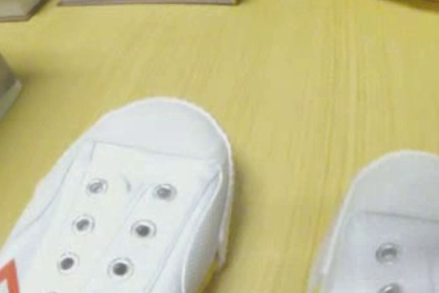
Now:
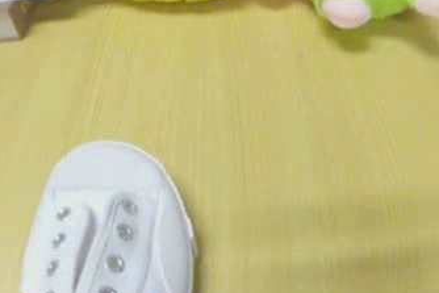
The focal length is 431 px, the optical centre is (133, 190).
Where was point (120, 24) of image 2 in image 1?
[357, 9]
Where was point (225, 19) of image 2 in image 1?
out of view
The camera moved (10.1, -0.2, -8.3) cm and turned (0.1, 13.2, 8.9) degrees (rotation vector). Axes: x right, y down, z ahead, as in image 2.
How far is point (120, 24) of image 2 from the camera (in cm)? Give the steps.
In image 1: (357, 9)
Lens distortion: too large to triangulate
Estimated depth ≈ 39.9 cm
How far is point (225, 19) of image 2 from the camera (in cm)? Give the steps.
In image 1: out of view, so can't triangulate
Estimated depth ≈ 38.4 cm
